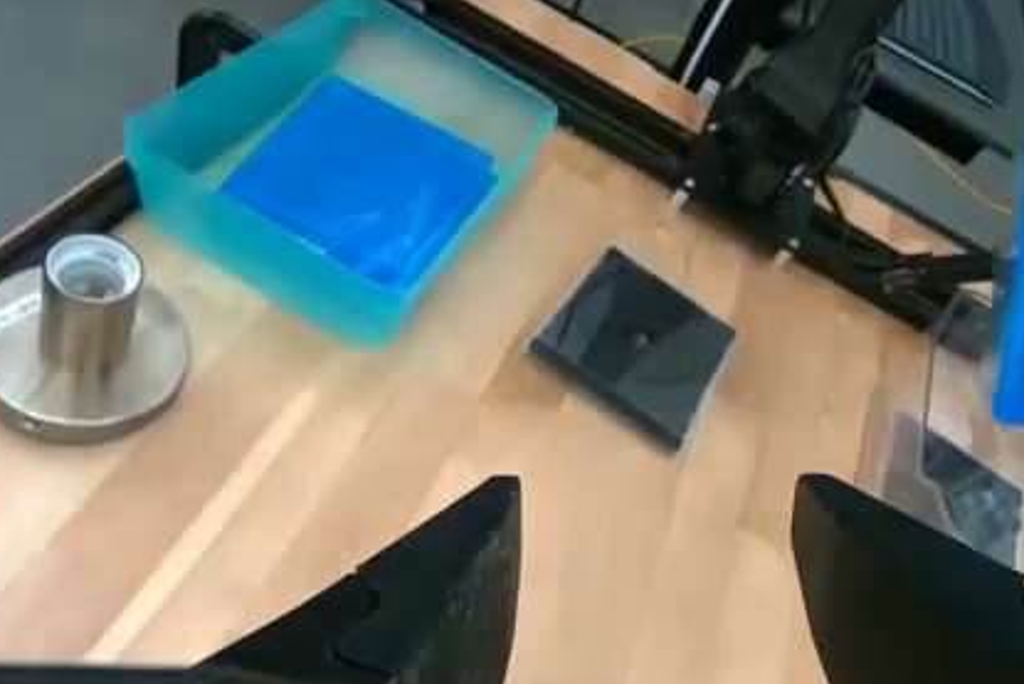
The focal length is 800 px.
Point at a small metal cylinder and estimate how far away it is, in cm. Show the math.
Pixel: (90, 265)
Edge pixels: (88, 377), (94, 236)
Size in the image = sqrt((94 - 88)**2 + (377 - 236)**2) = 141 px
Actual size ~ 6.9 cm
Distance = focal length * actual size / size in the image = 800 * 6.9 / 141 = 39.1 cm
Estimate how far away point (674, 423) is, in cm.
54.6
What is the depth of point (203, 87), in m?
0.486
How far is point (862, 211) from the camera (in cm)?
82.2
